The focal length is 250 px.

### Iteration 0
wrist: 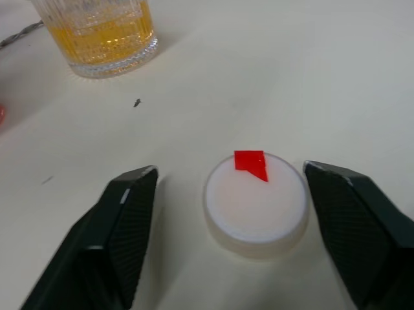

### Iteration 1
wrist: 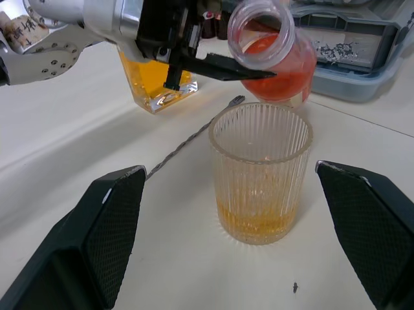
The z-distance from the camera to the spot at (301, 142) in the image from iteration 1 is 17.8 cm.
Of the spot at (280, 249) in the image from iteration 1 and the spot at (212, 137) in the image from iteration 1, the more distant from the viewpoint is the spot at (280, 249) in the image from iteration 1.
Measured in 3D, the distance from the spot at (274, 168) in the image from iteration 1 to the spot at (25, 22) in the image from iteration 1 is 22.3 cm.
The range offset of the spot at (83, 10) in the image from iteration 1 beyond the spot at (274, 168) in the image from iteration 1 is 3.6 cm.
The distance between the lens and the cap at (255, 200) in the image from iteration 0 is 9.1 cm.
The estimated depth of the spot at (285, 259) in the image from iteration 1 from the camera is 19.6 cm.
